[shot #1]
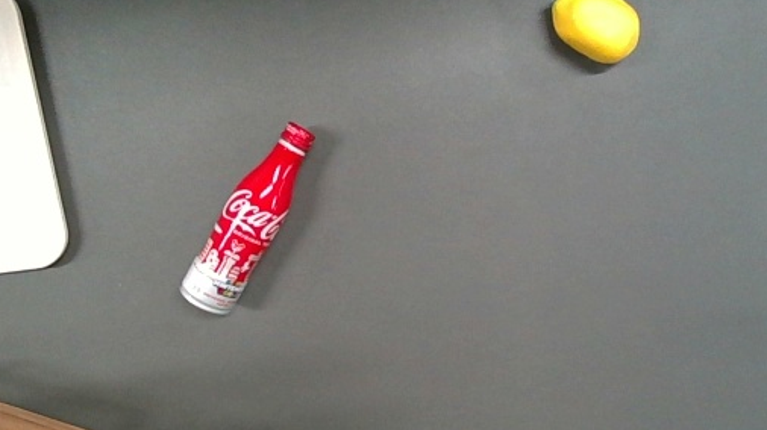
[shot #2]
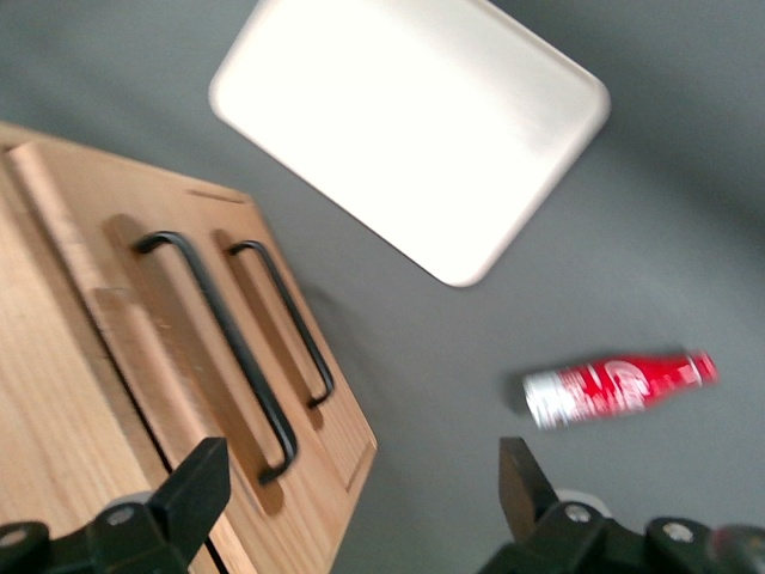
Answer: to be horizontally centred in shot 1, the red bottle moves right.
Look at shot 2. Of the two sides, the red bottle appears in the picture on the right.
